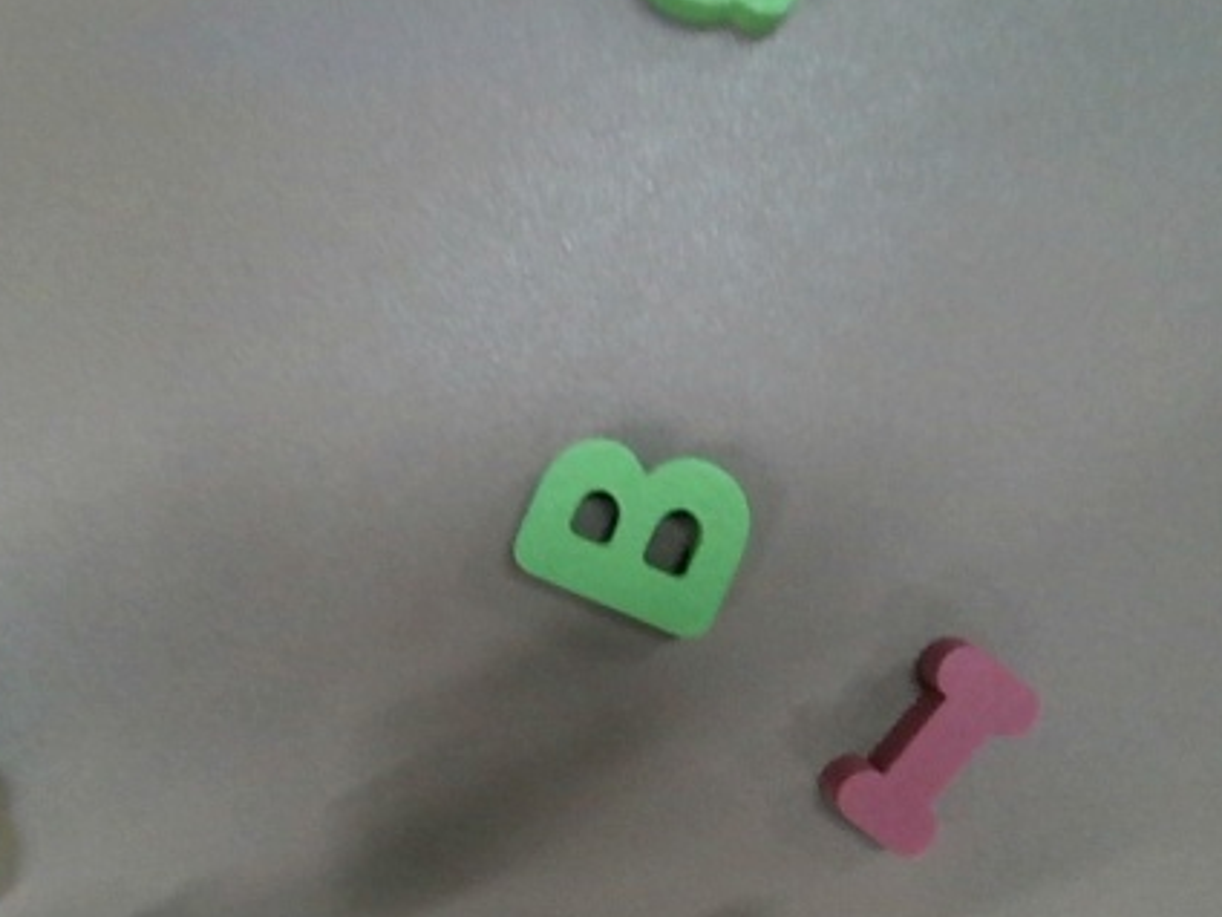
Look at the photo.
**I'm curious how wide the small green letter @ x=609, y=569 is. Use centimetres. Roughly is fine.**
approximately 2 centimetres

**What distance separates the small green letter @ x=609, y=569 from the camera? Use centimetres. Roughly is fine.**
approximately 16 centimetres

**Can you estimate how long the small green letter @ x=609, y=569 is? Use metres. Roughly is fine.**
approximately 0.03 metres

